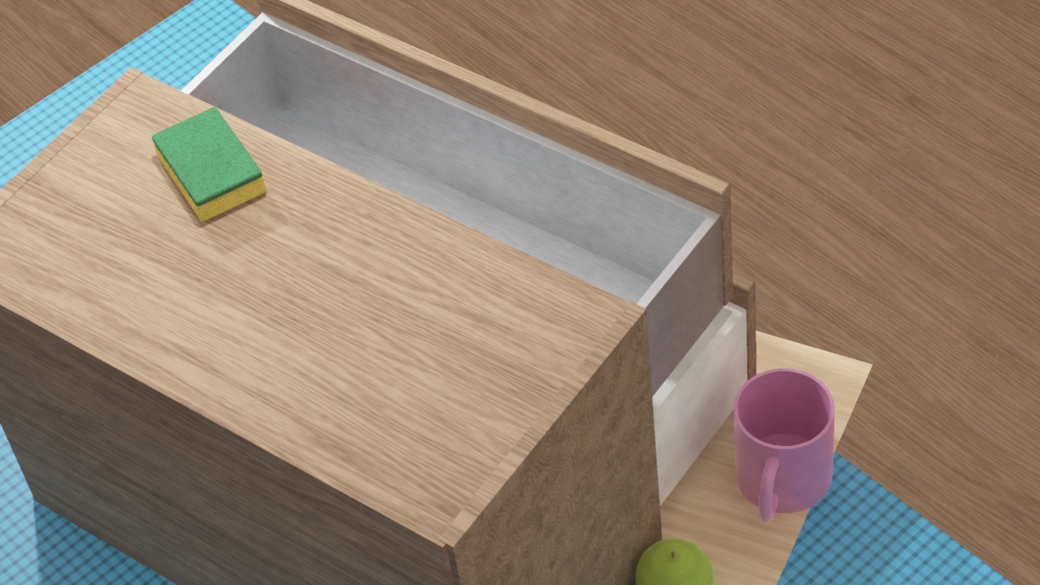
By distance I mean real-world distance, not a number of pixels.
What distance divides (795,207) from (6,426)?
132.5 centimetres

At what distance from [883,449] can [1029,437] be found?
0.567 ft

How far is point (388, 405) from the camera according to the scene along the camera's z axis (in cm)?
158.7

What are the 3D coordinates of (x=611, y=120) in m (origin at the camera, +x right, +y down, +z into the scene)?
(0.124, -0.234, 3.036)

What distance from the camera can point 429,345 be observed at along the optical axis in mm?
1618

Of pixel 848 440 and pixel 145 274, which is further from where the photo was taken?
pixel 848 440

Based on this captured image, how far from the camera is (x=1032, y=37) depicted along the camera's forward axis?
3.07 meters

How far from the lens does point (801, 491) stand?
185.7 cm

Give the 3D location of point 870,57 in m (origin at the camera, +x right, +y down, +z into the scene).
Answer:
(0.482, -0.323, 3.069)

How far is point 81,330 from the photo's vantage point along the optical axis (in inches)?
65.23

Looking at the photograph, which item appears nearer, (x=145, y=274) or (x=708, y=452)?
(x=145, y=274)

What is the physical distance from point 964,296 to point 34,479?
1315 mm

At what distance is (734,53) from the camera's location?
3.10 metres

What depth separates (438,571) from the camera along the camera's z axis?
5.050 feet

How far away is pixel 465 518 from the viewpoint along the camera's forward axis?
1519 millimetres

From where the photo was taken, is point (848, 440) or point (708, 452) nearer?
point (708, 452)

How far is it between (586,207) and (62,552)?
0.54m
